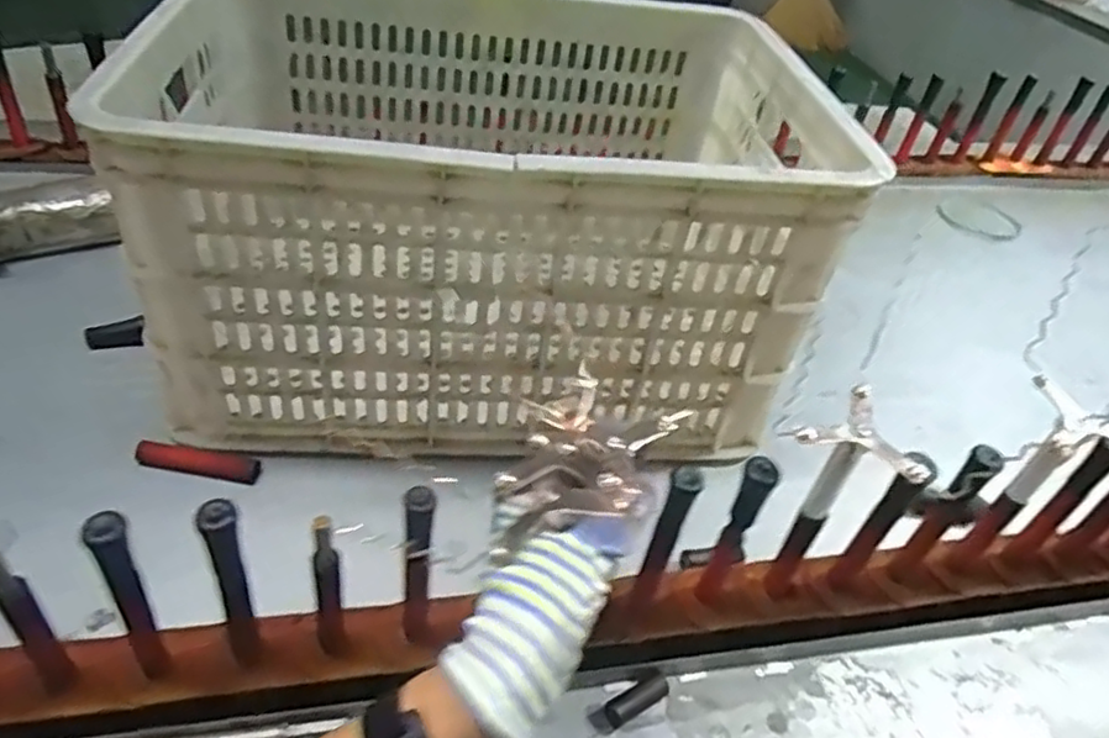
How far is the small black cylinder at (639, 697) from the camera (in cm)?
49.7
